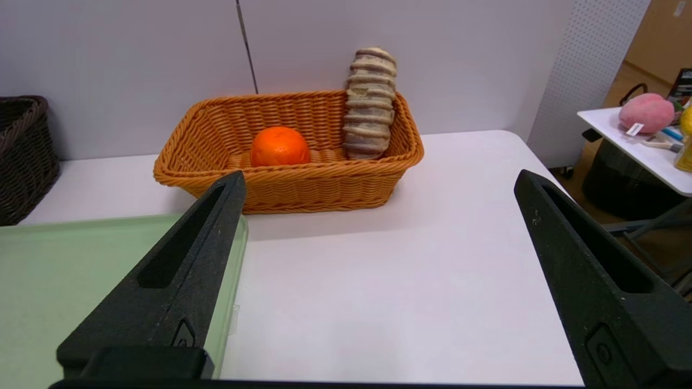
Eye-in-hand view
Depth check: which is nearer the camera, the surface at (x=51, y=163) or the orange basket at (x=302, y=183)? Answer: the orange basket at (x=302, y=183)
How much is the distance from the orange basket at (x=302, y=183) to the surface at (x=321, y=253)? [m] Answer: 0.079 m
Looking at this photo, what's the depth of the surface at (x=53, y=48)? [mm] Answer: 446 mm
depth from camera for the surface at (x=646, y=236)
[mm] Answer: 1272 mm
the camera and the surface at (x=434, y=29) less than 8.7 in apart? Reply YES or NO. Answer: NO
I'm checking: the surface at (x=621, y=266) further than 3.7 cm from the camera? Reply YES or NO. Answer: YES
